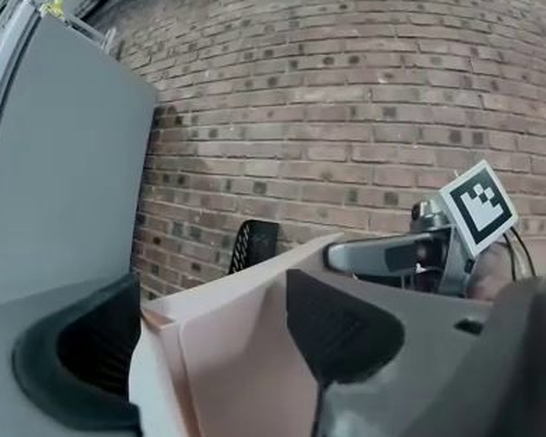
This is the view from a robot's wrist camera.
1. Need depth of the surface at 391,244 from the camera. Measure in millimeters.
184
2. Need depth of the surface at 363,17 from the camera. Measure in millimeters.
517
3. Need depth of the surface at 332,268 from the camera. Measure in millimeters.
201
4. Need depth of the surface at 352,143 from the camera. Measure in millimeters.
568
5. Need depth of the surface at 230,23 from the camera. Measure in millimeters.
610
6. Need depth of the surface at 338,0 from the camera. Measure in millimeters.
524
